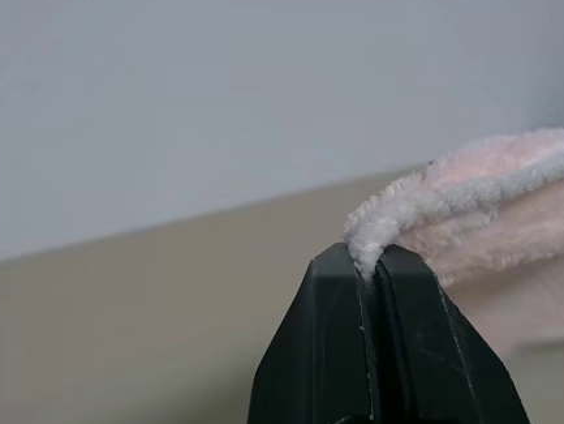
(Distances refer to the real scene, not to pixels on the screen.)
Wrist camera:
dist point 314,269 to point 504,189? No need to be exact. Answer: 43 millimetres
Depth to point 504,189, please. No need to be exact. Answer: 96 millimetres
Distance of point 344,321 from camera < 41 millimetres? Yes or no? Answer: no
How far into the scene is point 362,245, counting from the camera? No need to be exact. Answer: 87 millimetres
If I'm looking through this camera, how far away is point 438,294? No need to be exact. Answer: 71 millimetres
Say the depth of point 347,248. No need to be exact. Answer: 87 millimetres
the depth at point 498,195? No need to be exact. Answer: 95 millimetres
Judge whether point 314,269 lies more than 40 millimetres away from the camera. Yes or no? Answer: yes
